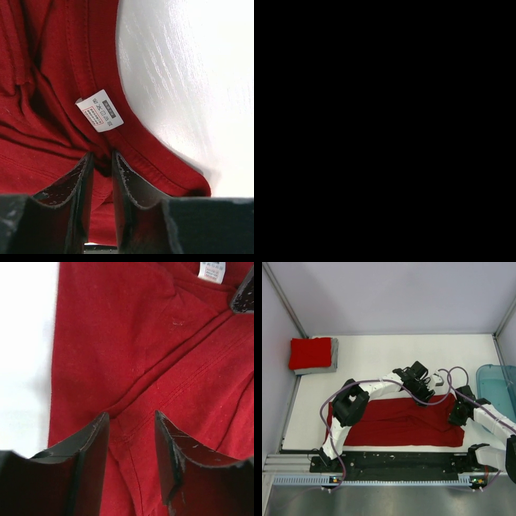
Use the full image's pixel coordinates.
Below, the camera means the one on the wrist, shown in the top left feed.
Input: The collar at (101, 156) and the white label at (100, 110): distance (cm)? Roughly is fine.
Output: 4 cm
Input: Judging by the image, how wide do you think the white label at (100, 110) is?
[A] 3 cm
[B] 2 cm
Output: B
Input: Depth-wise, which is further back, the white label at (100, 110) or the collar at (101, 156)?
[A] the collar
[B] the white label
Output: A
